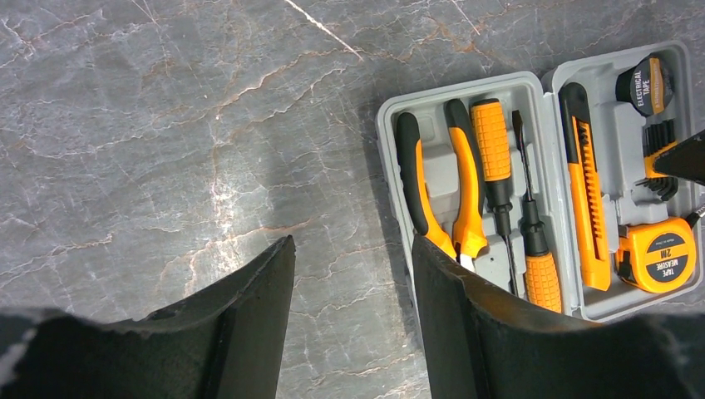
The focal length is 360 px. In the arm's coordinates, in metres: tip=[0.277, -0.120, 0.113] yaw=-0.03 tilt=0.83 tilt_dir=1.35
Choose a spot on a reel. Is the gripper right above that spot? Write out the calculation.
Reel: pixel (661, 257)
Going straight down, the gripper lands at: (325, 217)
Error right in the image: about 0.264 m
Error up in the image: about -0.036 m
Image right, in the arm's axes = (cos(yaw), sin(yaw)) = (cos(-0.03), sin(-0.03)) = (1.000, -0.030)
Image up, in the arm's axes = (-sin(yaw), cos(yaw)) = (0.030, 1.000)
Move = error right * image right + error up * image up = 0.264 * (1.000, -0.030) + (-0.036) * (0.030, 1.000) = (0.263, -0.044) m
New position = tip + move = (0.277, -0.120) + (0.263, -0.044) = (0.540, -0.164) m
Length of the move = sqrt(0.263^2 + (-0.044)^2) = 0.267 m
Lined up (within 0.02 m)? 0.267 >= 0.02, so no
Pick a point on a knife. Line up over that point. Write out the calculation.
Knife: pixel (586, 208)
Going straight down, the gripper lands at: (325, 217)
Error right in the image: about 0.192 m
Error up in the image: about 0.005 m
Image right, in the arm's axes = (cos(yaw), sin(yaw)) = (cos(-0.03), sin(-0.03)) = (1.000, -0.030)
Image up, in the arm's axes = (-sin(yaw), cos(yaw)) = (0.030, 1.000)
Move = error right * image right + error up * image up = 0.192 * (1.000, -0.030) + 0.005 * (0.030, 1.000) = (0.192, -0.001) m
New position = tip + move = (0.277, -0.120) + (0.192, -0.001) = (0.469, -0.121) m
Length of the move = sqrt(0.192^2 + (-0.001)^2) = 0.192 m
Lined up to begin with (within 0.02 m)? 0.192 >= 0.02, so no
